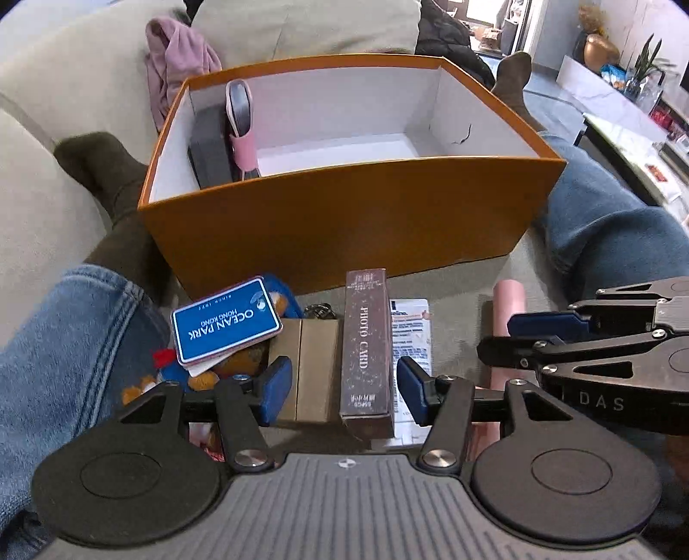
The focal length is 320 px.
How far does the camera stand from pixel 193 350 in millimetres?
159

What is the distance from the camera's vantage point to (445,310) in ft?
0.84

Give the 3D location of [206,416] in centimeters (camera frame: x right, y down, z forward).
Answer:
(-4.3, 4.0, 8.8)

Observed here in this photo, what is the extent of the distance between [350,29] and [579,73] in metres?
2.57

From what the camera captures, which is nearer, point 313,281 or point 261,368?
point 261,368

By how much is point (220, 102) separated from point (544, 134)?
1.347ft

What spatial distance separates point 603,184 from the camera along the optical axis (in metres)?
0.26

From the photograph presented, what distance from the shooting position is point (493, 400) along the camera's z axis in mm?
89

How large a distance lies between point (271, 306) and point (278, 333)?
0.02m

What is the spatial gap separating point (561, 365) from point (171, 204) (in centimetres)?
20.2

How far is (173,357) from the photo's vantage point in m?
0.18

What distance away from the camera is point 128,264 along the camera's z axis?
0.715ft

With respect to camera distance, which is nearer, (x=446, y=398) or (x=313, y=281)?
(x=446, y=398)

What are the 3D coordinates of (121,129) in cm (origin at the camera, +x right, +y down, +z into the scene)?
(-31.7, -22.5, 32.9)

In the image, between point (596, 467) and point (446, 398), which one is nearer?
point (596, 467)

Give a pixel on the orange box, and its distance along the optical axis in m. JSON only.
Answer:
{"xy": [354, 223], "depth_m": 0.203}

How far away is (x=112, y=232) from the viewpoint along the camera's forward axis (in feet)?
0.80

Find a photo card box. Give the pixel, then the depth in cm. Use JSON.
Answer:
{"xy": [366, 344], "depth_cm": 15.8}

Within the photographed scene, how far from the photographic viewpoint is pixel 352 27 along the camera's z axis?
1.333ft
